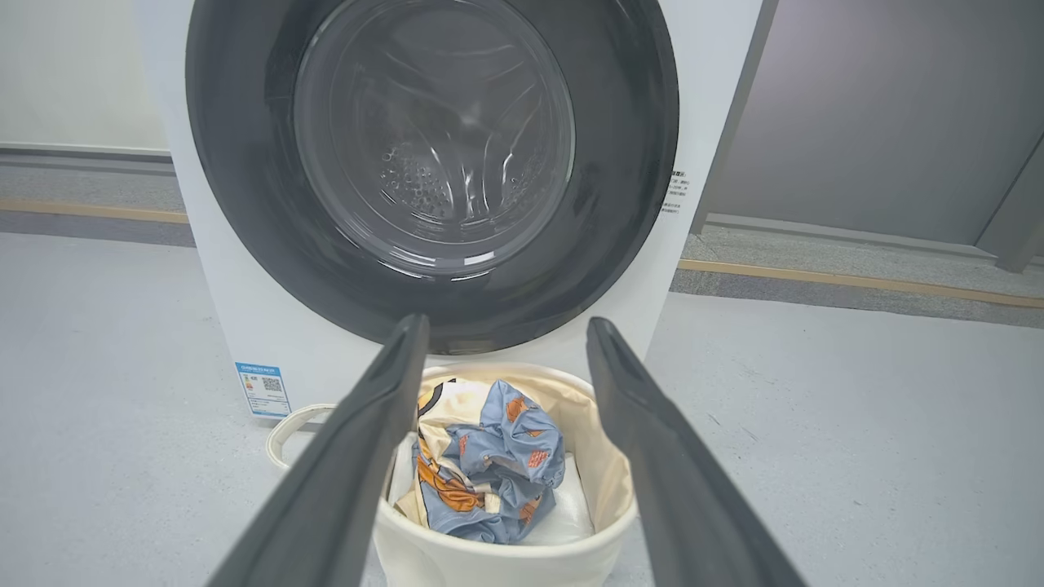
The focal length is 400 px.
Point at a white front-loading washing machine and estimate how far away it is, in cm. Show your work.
Pixel: (444, 152)
Opposite edges: (187, 208), (695, 208)
Size in the image = 695 - 187 = 508 px
Physical size: about 60.1 cm
Distance = focal length * physical size / size in the image = 400 * 60.1 / 508 = 47.3 cm
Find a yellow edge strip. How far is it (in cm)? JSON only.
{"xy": [697, 266], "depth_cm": 122.1}
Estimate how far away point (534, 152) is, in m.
0.440
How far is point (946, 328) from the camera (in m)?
1.211
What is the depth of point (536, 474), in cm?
38.5
